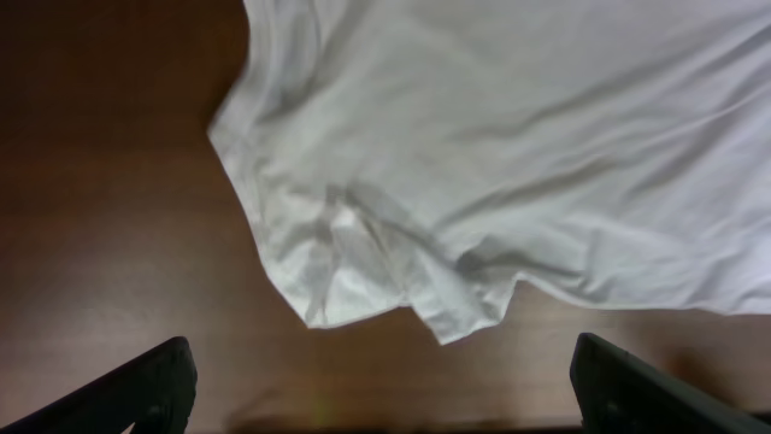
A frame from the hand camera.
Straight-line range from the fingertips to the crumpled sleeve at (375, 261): 10 inches.
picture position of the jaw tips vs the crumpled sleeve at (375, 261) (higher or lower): Lower.
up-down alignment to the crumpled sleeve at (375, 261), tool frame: 5 inches down.
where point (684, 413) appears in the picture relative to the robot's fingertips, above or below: Below.
